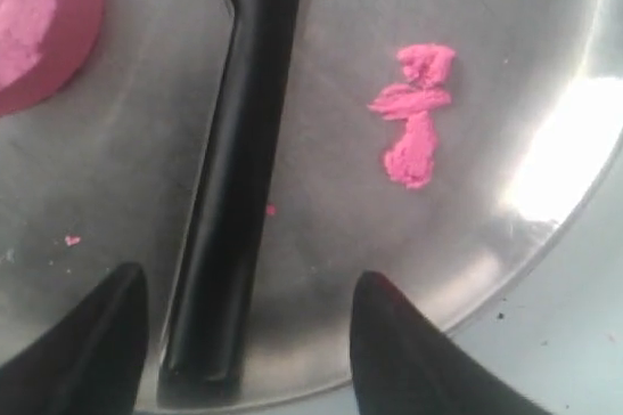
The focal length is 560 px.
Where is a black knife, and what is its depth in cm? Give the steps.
Position in the image: (234, 169)
Opposite edges: (202, 166), (270, 176)
Apparent size = sqrt((270 - 202)^2 + (176 - 166)^2) = 69 px
Physical size ≈ 1.9 cm
Distance from the camera = focal length * physical size / apparent size = 560 * 1.9 / 69 = 15.4 cm
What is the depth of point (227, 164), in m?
0.150
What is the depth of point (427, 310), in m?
0.168
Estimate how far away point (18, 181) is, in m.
0.155
